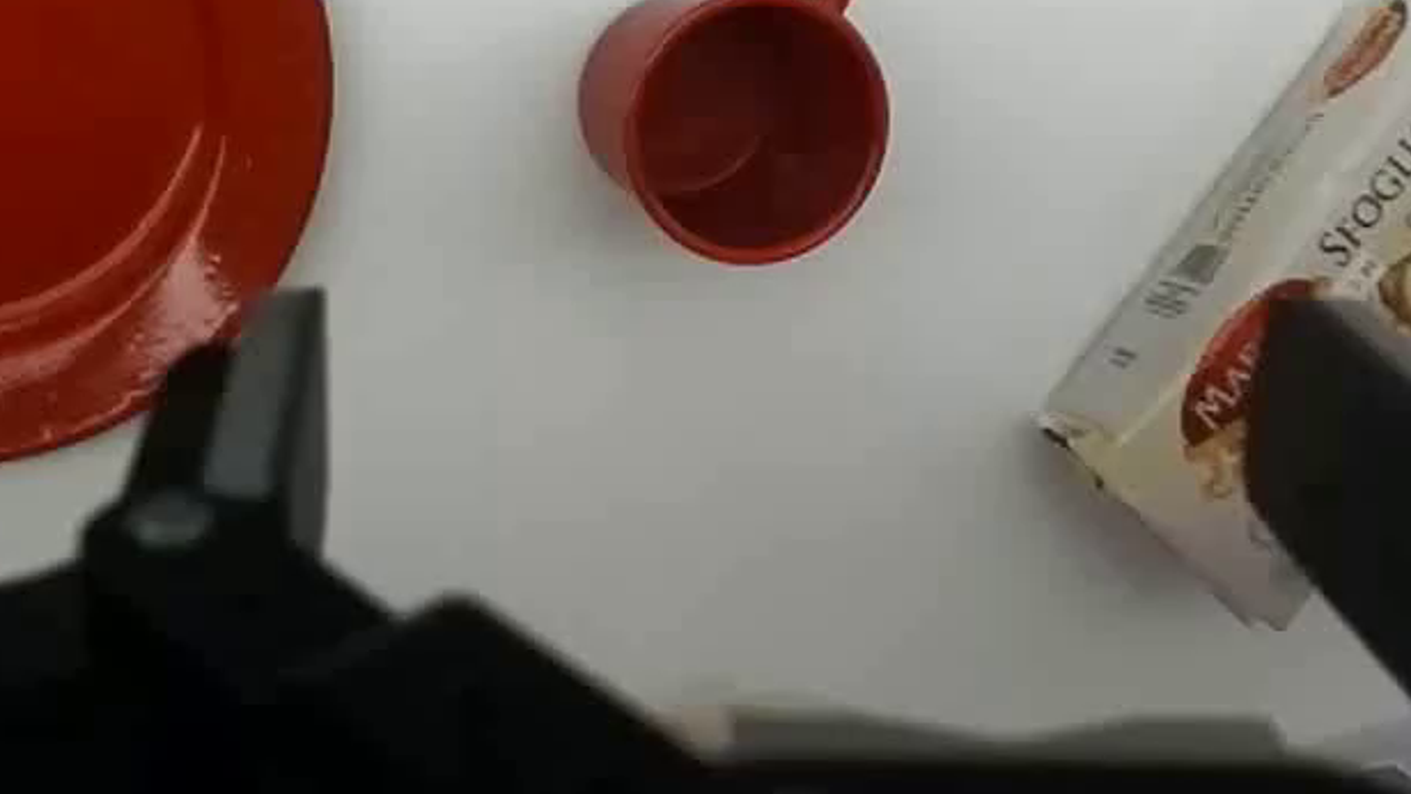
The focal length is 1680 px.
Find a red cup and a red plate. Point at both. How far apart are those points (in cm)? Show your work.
Red cup: pixel (737, 125), depth ≈ 62.0 cm
Red plate: pixel (72, 58), depth ≈ 58.1 cm
Offset across the image ≈ 23.7 cm
Depth offset = 62.0 - 58.1 = 3.9 cm
Distance = √(offset across the image² + depth offset²) = √(23.7² + 3.9²) = 24.0 cm
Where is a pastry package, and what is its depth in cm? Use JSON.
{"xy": [1359, 265], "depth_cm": 60.6}
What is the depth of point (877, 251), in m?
0.65
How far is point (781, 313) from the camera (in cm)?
64.8
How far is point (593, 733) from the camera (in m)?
0.09
